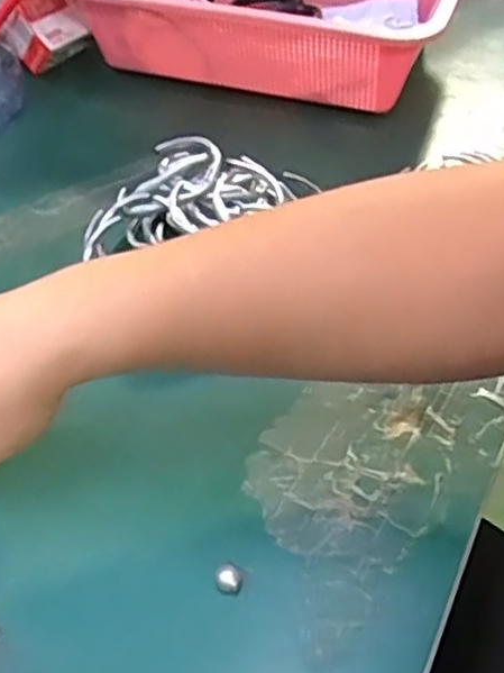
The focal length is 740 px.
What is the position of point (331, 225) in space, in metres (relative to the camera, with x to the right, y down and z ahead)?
(0.031, -0.043, 0.280)

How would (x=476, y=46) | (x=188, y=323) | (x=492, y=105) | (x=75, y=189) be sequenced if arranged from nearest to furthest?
(x=188, y=323) < (x=75, y=189) < (x=492, y=105) < (x=476, y=46)

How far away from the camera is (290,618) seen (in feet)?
0.99

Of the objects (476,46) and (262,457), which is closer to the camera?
(262,457)

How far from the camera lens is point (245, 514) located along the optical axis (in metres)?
0.33

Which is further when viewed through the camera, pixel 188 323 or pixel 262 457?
pixel 262 457

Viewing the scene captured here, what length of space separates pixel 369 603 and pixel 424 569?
1.15 inches

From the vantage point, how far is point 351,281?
276 mm

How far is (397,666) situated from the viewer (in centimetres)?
29.0

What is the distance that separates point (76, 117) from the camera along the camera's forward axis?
0.56m

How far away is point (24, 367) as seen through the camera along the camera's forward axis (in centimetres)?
27.7

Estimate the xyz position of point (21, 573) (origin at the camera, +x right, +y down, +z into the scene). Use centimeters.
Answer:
(-9.5, 9.7, 31.3)

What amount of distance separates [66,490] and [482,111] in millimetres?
420

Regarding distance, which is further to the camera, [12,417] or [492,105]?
[492,105]

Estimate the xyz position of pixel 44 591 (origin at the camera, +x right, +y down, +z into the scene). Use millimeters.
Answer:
(-84, 103, 308)

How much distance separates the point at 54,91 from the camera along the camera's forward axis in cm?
58.3

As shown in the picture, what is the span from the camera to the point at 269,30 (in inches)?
19.55

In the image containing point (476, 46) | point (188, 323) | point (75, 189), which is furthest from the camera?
point (476, 46)

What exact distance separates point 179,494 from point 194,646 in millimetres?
63

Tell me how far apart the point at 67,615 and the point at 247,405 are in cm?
12.3

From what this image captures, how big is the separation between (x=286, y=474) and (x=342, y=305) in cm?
10.2

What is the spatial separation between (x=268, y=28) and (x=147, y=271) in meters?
0.28

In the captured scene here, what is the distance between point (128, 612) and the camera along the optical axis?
304mm
